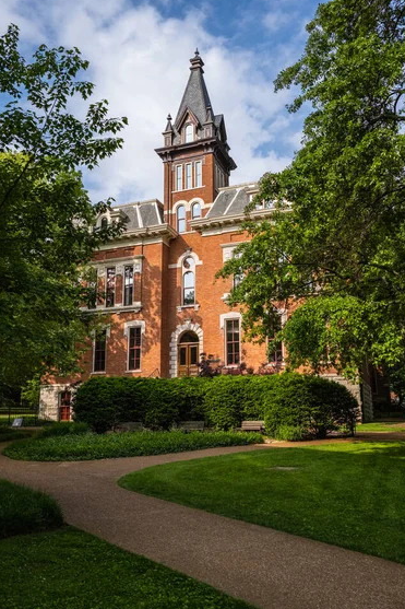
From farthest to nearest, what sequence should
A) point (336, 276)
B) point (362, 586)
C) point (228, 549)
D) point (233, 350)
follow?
point (233, 350), point (336, 276), point (228, 549), point (362, 586)

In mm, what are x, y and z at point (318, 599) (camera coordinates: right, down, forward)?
(1003, 2556, 4281)

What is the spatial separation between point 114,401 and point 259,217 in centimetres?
1338

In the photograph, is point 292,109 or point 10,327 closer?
point 10,327

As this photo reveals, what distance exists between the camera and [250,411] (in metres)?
19.6

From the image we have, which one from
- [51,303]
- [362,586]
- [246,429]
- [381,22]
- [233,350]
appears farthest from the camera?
[233,350]

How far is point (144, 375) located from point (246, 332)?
522 inches

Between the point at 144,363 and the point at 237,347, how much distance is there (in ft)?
18.8

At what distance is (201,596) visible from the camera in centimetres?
428

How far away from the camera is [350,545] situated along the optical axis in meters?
5.75

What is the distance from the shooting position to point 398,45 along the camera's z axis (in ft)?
29.1

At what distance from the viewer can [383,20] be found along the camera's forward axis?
10.6 metres

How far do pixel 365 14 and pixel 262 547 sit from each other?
34.3 ft

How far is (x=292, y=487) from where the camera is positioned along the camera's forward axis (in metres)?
8.92

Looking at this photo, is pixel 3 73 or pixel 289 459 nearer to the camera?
pixel 3 73

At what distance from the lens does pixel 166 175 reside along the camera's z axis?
3279 cm

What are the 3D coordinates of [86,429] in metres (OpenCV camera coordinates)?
(-4.57, 4.91, 19.36)

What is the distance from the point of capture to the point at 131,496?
28.1 ft

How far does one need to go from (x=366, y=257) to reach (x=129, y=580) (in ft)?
30.8

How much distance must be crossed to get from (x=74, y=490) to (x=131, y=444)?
5940mm

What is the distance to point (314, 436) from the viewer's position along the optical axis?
58.8 ft

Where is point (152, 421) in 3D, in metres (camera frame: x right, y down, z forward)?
(-2.11, 4.91, 20.67)

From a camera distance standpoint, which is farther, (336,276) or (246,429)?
(246,429)
